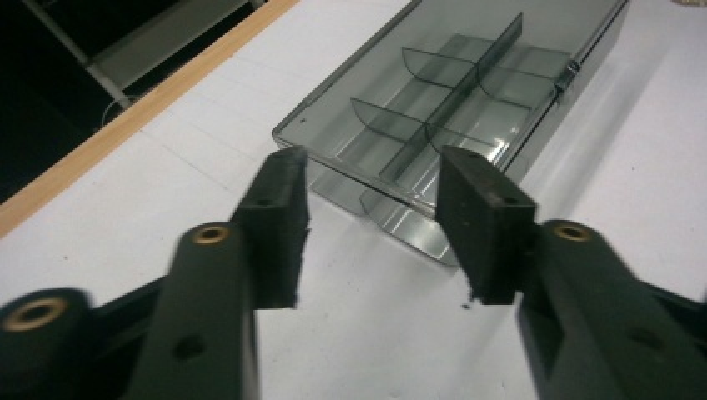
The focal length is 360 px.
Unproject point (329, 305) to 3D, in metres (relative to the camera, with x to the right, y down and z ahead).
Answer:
(-0.012, 0.055, 0.187)

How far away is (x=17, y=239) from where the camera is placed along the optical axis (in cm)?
29.3

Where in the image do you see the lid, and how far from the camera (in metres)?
(454, 92), 0.228 metres

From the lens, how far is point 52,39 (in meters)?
1.216

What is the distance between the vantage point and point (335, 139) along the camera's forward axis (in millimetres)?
248

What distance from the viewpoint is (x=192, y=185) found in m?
0.274

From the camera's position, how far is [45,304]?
0.058 meters

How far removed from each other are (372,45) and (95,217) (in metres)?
0.249

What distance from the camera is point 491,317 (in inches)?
6.42

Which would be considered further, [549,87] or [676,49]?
[676,49]

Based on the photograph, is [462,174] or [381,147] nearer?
[462,174]

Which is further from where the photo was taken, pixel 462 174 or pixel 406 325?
pixel 406 325

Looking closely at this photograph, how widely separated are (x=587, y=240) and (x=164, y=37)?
1748mm

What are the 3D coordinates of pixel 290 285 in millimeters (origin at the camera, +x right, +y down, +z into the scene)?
(-14, 19, 82)

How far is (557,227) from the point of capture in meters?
0.077

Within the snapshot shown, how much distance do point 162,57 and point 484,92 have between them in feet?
5.300

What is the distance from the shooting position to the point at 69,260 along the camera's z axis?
261 millimetres

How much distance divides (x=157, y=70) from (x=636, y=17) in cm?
167.4
